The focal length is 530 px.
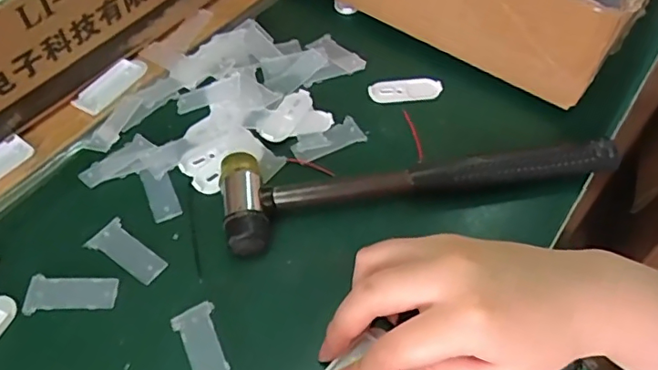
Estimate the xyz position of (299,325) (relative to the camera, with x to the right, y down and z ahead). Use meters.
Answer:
(-0.016, 0.075, 0.285)

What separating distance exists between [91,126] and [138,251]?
106 millimetres

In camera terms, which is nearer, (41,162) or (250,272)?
(250,272)

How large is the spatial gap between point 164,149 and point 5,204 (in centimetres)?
9.8

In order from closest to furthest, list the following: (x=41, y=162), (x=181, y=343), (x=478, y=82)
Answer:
(x=181, y=343) → (x=41, y=162) → (x=478, y=82)

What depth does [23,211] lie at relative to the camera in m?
0.317

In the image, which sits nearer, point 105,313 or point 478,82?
point 105,313

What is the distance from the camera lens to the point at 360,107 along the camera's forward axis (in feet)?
1.199

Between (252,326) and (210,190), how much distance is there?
91 millimetres

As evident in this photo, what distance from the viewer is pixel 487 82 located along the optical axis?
37.7 cm

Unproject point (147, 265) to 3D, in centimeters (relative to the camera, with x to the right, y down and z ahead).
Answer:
(-10.2, 4.5, 29.9)

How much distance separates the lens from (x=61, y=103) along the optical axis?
0.364 meters

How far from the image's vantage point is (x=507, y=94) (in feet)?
1.219

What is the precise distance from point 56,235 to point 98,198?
0.104 ft

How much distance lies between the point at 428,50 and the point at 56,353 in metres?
0.307

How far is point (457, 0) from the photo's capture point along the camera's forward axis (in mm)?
345

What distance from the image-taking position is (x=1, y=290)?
28.9 cm

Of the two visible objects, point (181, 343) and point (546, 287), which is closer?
point (546, 287)

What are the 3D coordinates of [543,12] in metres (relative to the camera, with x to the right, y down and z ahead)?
(0.127, -0.102, 0.315)

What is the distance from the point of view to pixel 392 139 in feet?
1.156

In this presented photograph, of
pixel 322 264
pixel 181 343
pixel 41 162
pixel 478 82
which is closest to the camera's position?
pixel 181 343

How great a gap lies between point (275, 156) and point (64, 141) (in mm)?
141

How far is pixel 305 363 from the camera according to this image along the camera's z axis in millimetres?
271
